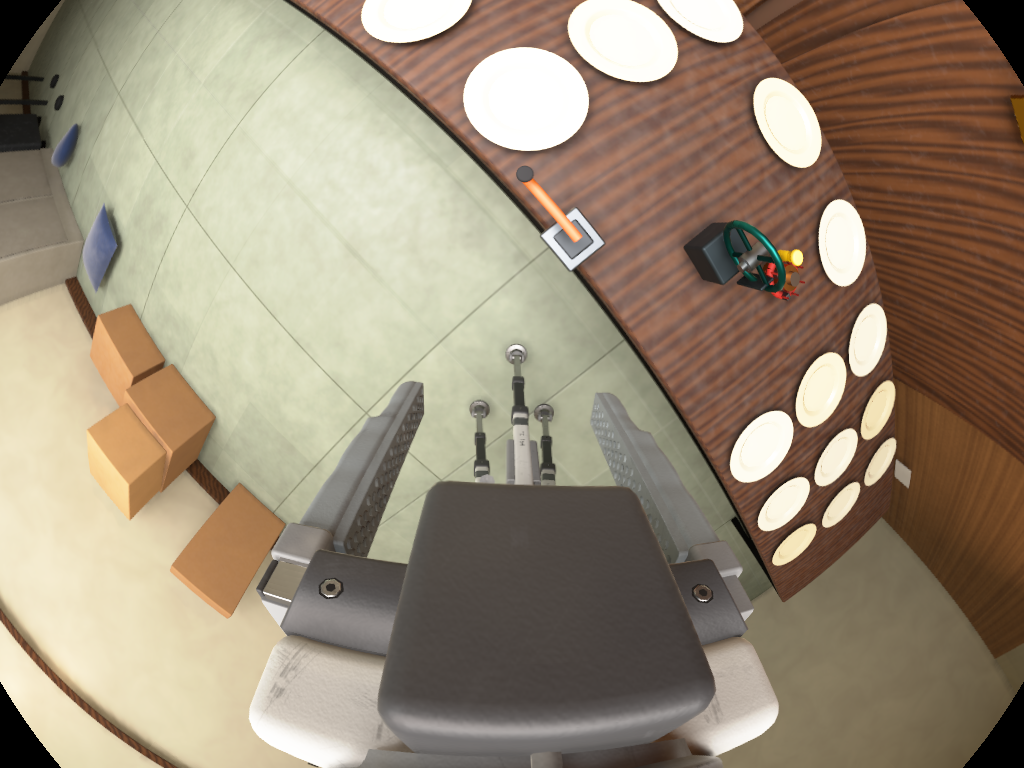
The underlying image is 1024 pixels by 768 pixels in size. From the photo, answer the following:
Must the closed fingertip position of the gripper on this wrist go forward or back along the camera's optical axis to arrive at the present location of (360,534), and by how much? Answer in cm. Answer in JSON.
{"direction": "back", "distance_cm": 8.6}

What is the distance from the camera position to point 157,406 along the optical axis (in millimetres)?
1342

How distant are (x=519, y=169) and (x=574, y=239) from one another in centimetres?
15.9

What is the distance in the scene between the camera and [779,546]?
111.5 cm

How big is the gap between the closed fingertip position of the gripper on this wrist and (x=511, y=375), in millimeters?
1489

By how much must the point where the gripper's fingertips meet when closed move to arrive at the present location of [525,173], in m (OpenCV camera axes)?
(0.024, -0.363, 0.361)

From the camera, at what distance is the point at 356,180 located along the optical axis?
1292mm

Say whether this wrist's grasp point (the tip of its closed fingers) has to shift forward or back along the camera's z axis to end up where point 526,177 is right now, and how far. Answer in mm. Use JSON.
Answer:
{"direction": "forward", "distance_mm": 363}

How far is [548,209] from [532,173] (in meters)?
0.07

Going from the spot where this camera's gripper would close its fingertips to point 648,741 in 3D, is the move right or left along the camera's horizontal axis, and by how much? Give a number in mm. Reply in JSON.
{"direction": "right", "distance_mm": 17}

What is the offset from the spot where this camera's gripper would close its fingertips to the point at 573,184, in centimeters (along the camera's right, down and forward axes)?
(13.0, -42.7, 49.2)

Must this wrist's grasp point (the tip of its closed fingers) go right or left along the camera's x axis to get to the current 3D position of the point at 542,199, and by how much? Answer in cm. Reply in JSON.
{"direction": "right", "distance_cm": 5.5}

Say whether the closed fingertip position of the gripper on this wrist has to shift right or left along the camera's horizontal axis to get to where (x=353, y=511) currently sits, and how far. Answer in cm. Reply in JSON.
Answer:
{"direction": "left", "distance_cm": 3.9}

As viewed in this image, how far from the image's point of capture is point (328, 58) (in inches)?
40.28

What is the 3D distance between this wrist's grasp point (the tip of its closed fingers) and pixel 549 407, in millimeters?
1545

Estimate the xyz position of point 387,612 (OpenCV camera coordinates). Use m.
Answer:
(-0.020, 0.037, 0.047)

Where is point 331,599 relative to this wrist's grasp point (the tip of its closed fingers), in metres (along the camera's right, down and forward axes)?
(-0.029, 0.027, -0.121)

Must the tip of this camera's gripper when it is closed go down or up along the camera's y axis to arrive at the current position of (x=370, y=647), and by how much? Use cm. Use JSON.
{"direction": "down", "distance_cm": 3.1}

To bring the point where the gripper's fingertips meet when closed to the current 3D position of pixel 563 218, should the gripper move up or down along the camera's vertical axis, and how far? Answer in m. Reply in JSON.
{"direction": "up", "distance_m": 0.301}
